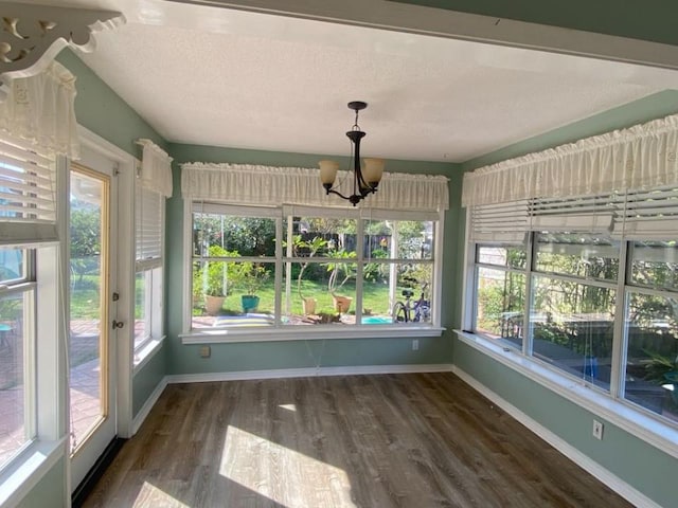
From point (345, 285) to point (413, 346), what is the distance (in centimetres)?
106

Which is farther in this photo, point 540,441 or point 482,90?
point 540,441

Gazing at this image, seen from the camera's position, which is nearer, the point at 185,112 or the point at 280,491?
the point at 280,491

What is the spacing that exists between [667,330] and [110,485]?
136 inches

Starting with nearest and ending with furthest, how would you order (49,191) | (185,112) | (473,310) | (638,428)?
(49,191), (638,428), (185,112), (473,310)

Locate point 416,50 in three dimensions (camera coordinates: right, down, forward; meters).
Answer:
(0.24, -0.63, 1.18)

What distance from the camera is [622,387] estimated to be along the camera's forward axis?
253 centimetres

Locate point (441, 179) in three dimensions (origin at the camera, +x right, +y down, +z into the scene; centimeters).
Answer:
(114, -83, 426)

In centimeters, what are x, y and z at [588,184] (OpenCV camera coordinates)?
(170, -47, 262)

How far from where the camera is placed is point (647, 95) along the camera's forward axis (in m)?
2.27

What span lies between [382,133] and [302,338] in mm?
2259

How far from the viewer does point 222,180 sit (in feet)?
12.5

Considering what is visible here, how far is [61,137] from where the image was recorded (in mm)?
1604

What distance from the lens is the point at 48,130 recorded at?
5.00ft

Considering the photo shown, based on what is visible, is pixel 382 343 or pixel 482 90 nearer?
pixel 482 90

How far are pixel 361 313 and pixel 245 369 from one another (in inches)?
55.0

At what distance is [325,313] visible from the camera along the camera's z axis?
14.1ft

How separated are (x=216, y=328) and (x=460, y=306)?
269cm

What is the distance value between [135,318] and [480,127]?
306 cm

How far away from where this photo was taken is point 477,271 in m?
4.19

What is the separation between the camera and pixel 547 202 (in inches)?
124

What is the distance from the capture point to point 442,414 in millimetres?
3379

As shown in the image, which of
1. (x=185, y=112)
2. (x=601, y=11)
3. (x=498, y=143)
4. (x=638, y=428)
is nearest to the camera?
(x=601, y=11)
